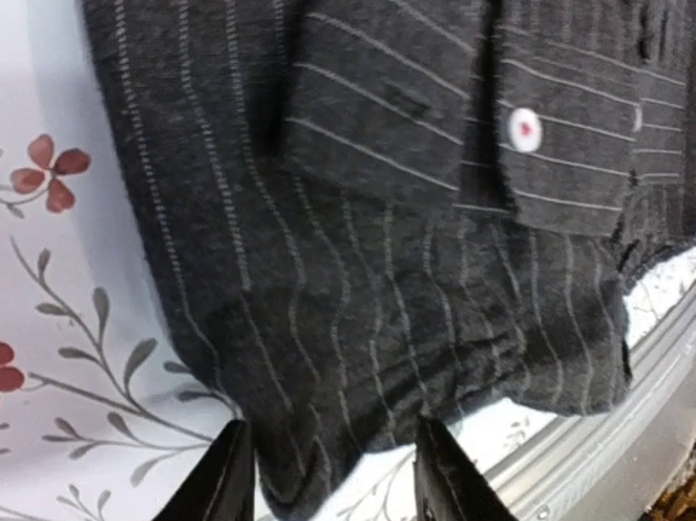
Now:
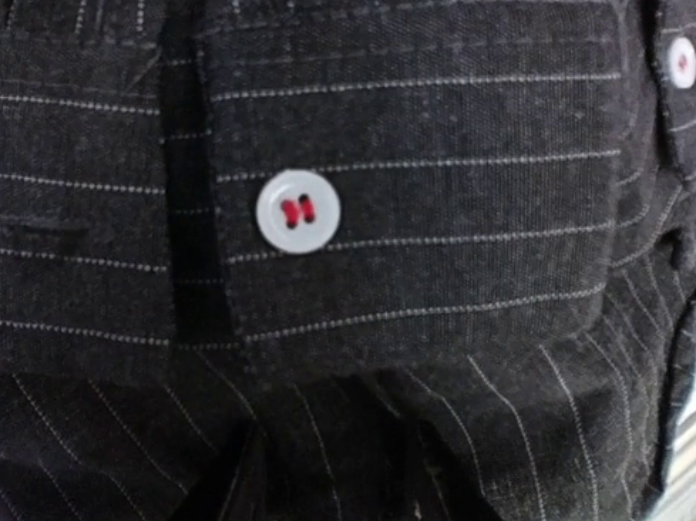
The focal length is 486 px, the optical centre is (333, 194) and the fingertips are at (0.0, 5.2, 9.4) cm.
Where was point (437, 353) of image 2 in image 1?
[560, 226]
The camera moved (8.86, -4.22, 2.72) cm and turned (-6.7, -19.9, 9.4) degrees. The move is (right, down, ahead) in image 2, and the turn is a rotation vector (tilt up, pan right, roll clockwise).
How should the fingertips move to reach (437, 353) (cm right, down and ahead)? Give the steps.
Match in image 1: (560, 226)
Lens distortion: too large to triangulate
Estimated depth: about 7.4 cm
Right of the camera: about 1.7 cm
Down from the camera: about 2.6 cm
From the fingertips = (right, down, depth) - fingertips = (1.7, 2.6, 7.4) - (0.0, 5.2, 9.4) = (1.7, -2.6, -2.0) cm
If I closed now, would that point be between the fingertips? no
